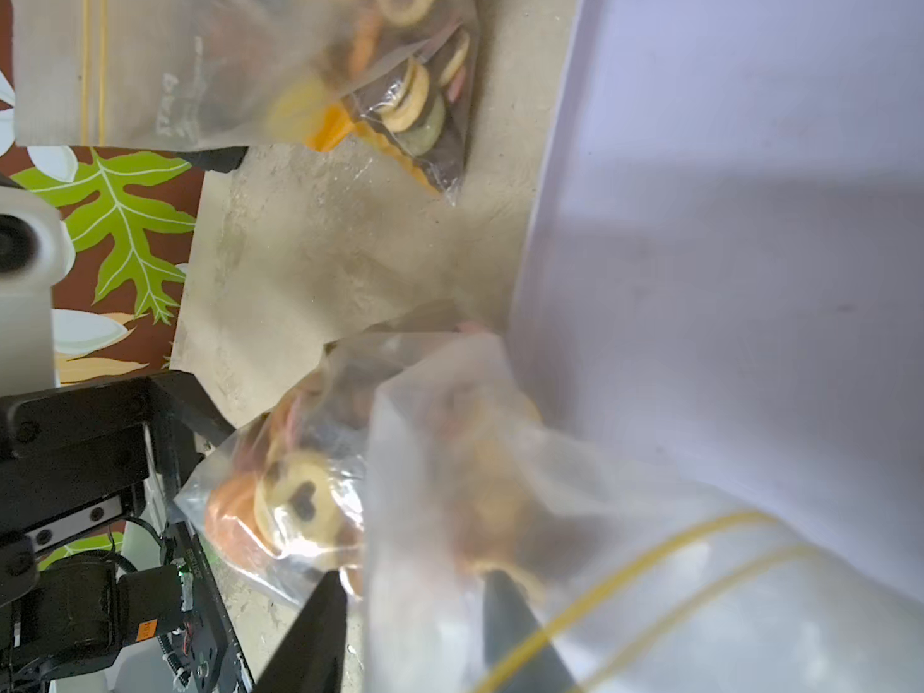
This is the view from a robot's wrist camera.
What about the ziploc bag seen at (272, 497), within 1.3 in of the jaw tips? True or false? False
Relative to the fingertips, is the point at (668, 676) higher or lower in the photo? Lower
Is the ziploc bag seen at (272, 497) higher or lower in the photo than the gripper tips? Higher
